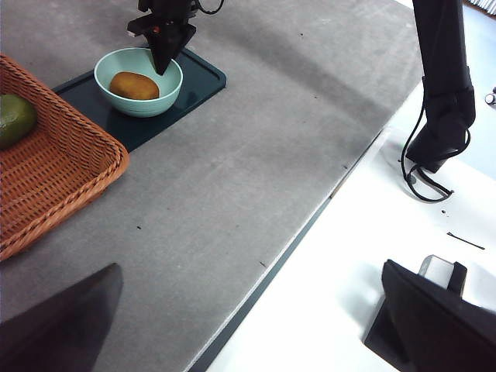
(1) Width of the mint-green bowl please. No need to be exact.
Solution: 0.12 m.
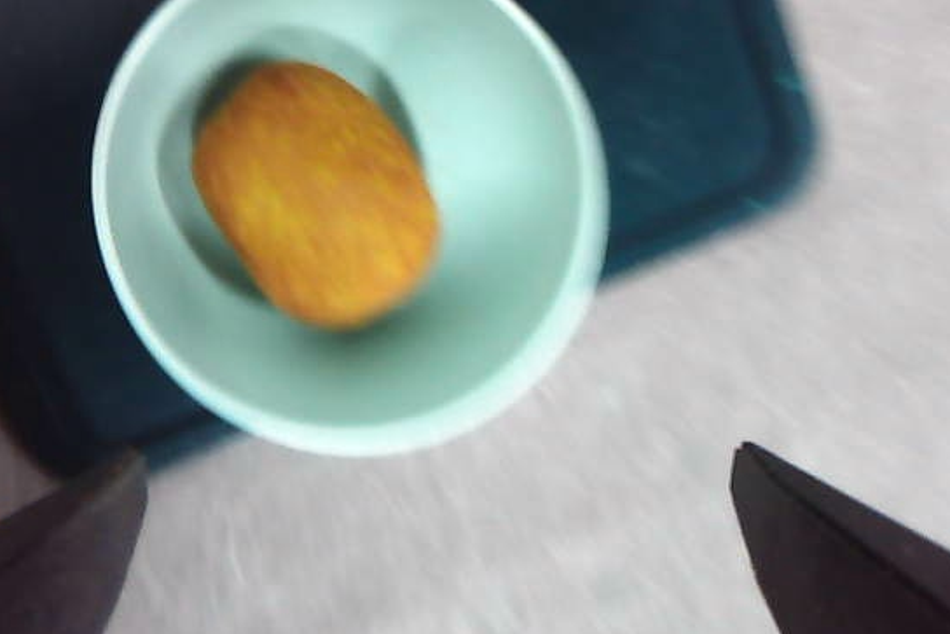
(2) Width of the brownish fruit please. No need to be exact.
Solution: 0.05 m.
